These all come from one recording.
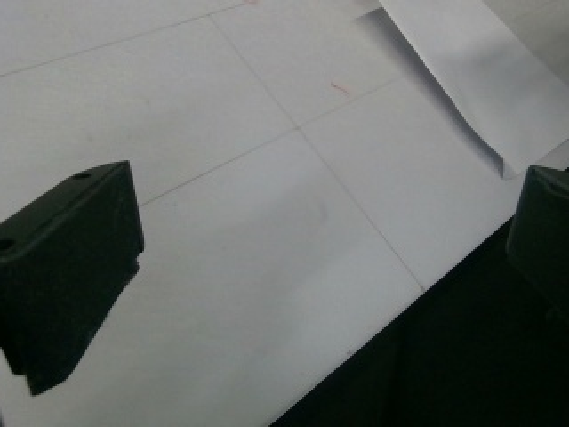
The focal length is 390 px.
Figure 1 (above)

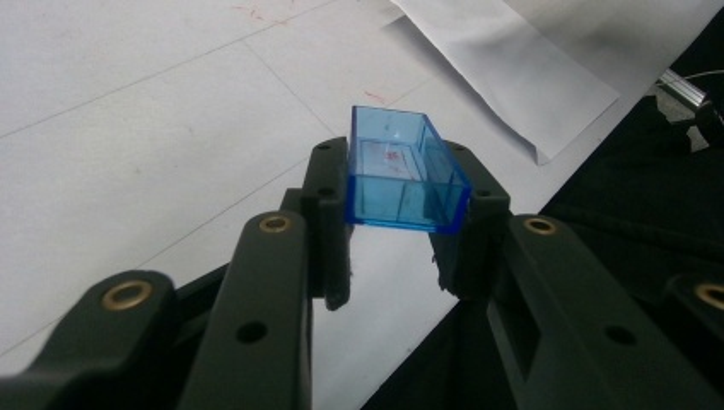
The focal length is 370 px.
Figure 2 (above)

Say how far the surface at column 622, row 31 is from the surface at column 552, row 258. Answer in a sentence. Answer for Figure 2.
I'd say 35.0 cm.

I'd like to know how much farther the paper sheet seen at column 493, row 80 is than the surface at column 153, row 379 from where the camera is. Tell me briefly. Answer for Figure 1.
Close to 10.8 cm.

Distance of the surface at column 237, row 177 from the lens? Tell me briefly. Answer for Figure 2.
Somewhere near 18.8 cm.

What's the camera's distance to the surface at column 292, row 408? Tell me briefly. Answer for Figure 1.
15.8 cm from the camera.

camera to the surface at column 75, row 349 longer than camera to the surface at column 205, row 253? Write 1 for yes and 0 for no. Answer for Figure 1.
0

